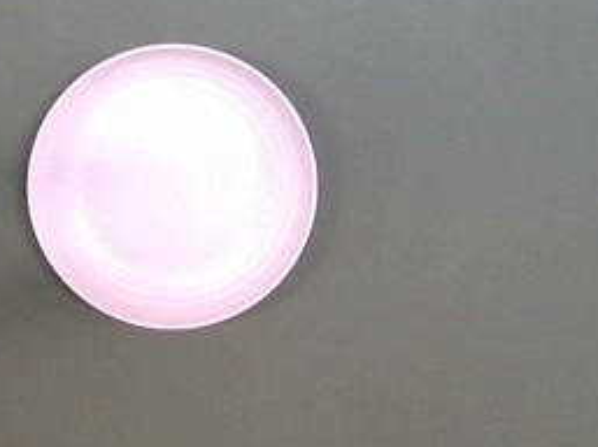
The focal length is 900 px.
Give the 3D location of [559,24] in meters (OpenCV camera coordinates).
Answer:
(0.179, -0.139, 0.640)

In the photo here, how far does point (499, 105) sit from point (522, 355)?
0.185 metres

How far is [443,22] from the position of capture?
62.8cm

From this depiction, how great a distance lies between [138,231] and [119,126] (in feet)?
0.245

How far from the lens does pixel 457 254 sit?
66.6 cm

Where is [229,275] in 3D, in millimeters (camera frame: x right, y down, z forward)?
(-50, 36, 636)

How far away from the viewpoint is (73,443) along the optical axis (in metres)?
0.657

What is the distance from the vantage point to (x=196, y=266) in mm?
635

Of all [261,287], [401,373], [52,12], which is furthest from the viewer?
[401,373]

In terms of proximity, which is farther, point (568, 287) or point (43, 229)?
point (568, 287)

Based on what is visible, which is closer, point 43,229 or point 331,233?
point 43,229

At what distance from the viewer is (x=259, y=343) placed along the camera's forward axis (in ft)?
2.165

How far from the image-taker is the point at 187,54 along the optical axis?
23.33 inches

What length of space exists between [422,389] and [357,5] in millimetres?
283

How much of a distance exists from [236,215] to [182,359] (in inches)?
4.49

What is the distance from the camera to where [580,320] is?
691 mm

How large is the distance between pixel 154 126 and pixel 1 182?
0.376 feet

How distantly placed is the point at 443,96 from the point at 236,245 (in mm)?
178

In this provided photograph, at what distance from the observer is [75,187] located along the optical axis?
0.607 meters

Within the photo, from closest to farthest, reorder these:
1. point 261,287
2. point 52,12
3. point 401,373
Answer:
point 52,12, point 261,287, point 401,373

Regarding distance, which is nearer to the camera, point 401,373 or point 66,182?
point 66,182

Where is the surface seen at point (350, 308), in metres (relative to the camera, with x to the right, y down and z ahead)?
(0.035, 0.060, 0.664)

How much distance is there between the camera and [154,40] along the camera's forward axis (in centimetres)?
60.2
